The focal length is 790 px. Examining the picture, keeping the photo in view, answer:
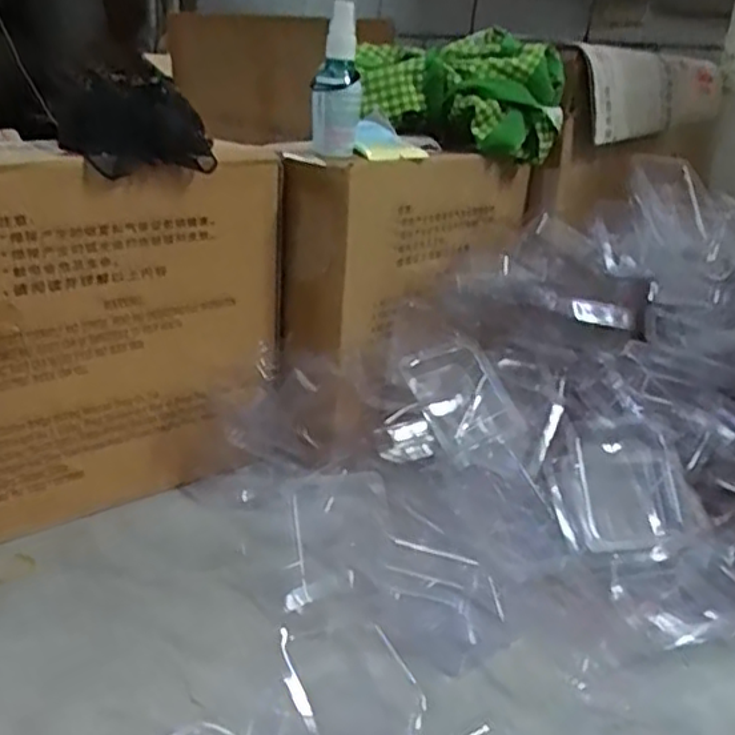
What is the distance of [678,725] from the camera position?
45.9cm

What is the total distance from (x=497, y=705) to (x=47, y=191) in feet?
1.399

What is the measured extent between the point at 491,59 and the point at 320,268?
269mm

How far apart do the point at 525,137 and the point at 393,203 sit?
6.79 inches

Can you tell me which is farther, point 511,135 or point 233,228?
point 511,135

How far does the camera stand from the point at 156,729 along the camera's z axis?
1.398ft

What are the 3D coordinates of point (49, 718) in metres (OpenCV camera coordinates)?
(-0.173, 0.191, 0.428)

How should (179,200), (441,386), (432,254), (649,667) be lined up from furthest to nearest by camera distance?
(432,254), (441,386), (179,200), (649,667)

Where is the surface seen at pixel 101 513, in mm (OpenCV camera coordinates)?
(-211, 116, 622)

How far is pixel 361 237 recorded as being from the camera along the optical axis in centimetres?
64.1

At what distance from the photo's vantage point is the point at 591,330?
739 mm

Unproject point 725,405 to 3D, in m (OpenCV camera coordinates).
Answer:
(0.309, 0.033, 0.686)

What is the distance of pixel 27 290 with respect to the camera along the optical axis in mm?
527

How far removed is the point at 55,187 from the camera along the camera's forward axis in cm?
51.1

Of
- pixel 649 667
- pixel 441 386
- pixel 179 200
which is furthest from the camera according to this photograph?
pixel 441 386

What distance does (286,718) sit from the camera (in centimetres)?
42.8

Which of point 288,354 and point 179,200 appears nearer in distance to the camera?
point 179,200

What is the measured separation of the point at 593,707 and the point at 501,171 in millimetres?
493

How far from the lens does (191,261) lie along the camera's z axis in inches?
23.89

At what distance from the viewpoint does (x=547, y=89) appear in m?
0.721

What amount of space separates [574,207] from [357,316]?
30.3 centimetres

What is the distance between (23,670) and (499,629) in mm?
294
